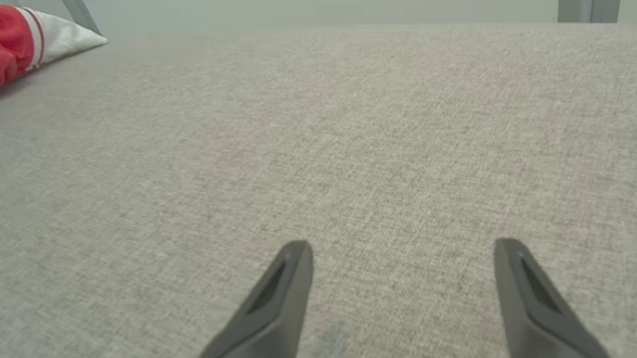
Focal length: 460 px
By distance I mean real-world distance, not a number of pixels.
Question: distance from the spot at <282, 47> to the spot at <19, 139>? Roughly is fine. Don't use digits.
Answer: one hundred seventy-one millimetres

Question: If you measured from the camera, would the spot at <82, 351> or the spot at <384, 350> be closer?
Answer: the spot at <384, 350>

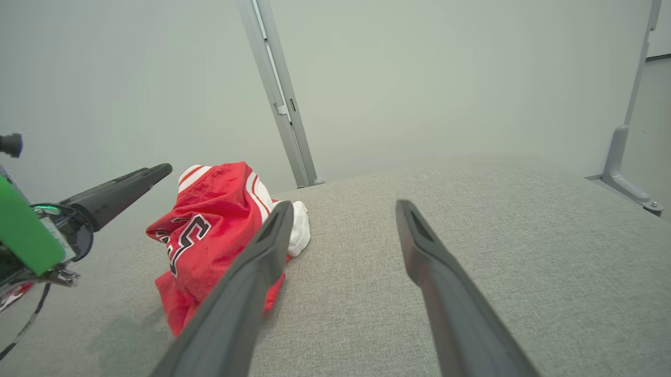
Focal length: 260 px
Question: distance from the spot at <541, 155> to the spot at <311, 320>? Roughly is fine. Don't use digits.
Answer: eight hundred eighty-one millimetres

Question: If you measured from the camera, would the spot at <494, 25> or the spot at <359, 235> be closer?
Answer: the spot at <359, 235>

